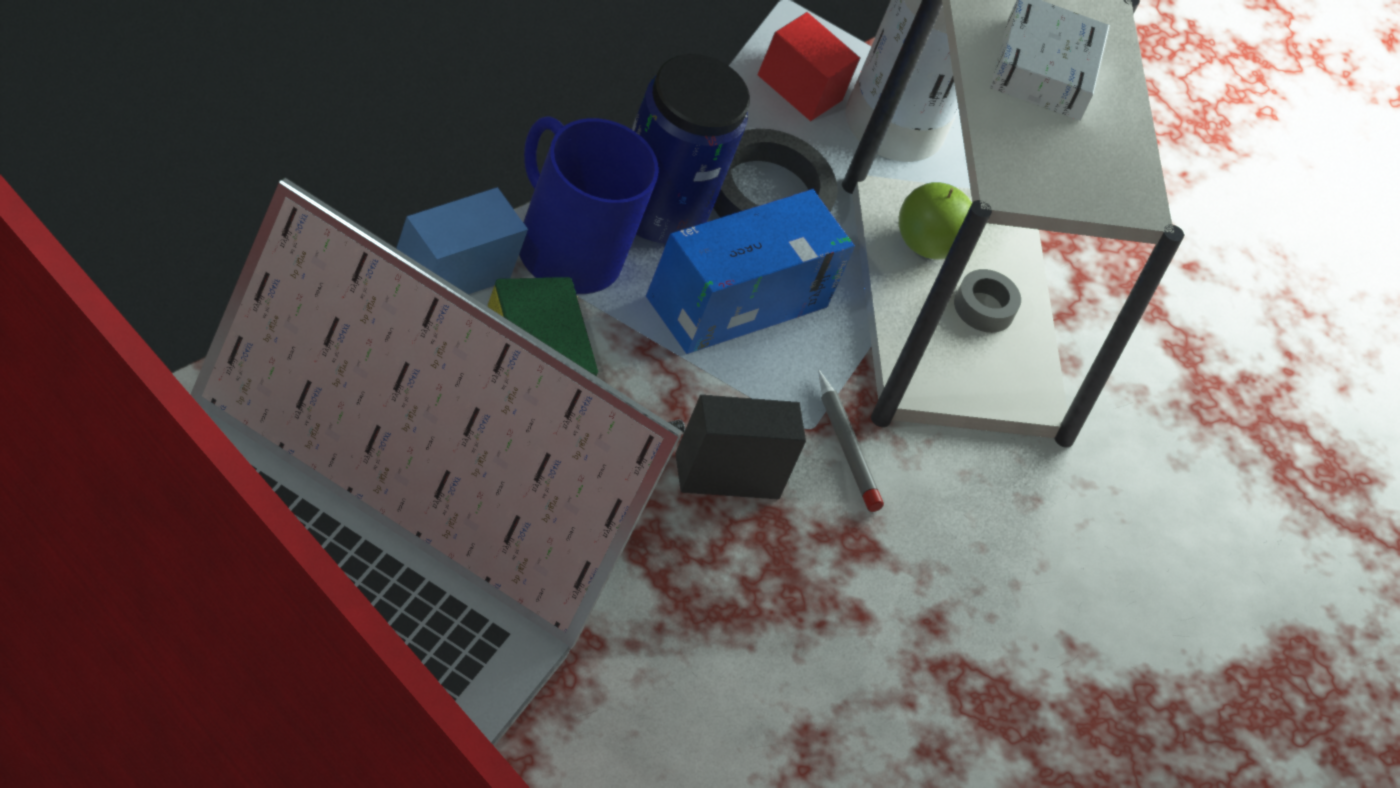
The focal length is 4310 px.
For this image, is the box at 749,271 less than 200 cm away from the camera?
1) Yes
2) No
2
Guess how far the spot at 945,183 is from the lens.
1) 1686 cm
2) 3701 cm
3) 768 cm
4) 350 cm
4
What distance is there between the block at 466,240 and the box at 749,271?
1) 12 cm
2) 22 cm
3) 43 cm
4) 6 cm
2
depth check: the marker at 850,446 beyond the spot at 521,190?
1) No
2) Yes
1
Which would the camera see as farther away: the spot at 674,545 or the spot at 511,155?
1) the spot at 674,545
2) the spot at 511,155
2
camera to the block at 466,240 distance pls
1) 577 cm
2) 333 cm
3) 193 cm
2
